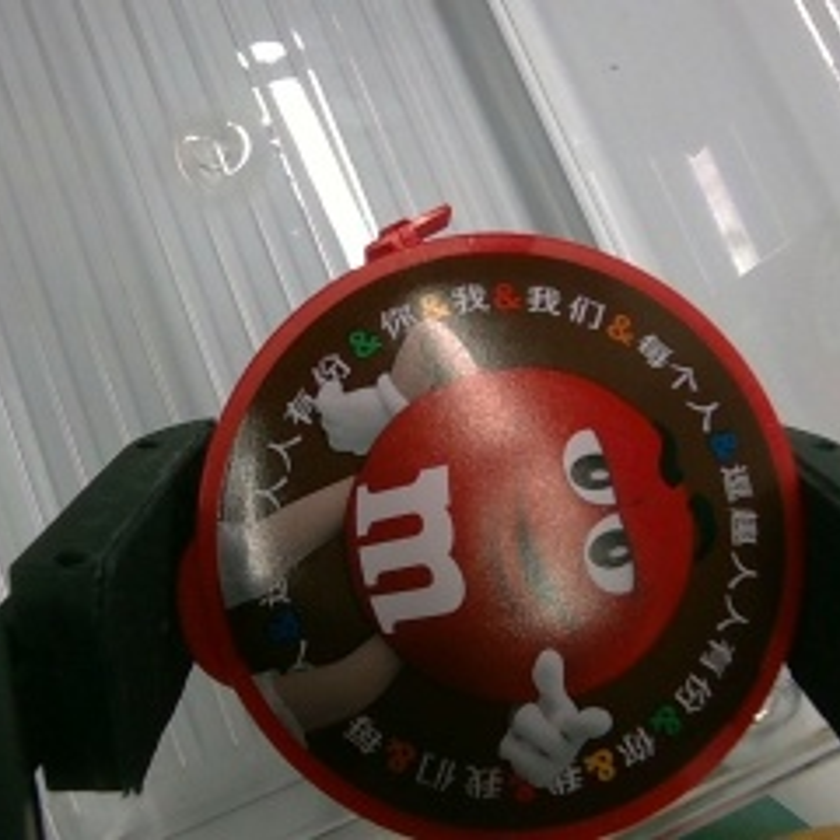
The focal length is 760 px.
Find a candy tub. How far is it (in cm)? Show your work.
Pixel: (495, 540)
Edges: (293, 320), (713, 771)
Size in pixels = sqrt((713 - 293)**2 + (771 - 320)**2) = 616 px
Physical size ~ 5.4 cm
Depth = focal length * physical size / size in pixels = 760 * 5.4 / 616 = 6.7 cm
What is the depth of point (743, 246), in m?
0.174
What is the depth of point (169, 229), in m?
0.161
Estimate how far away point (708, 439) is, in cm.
7.0
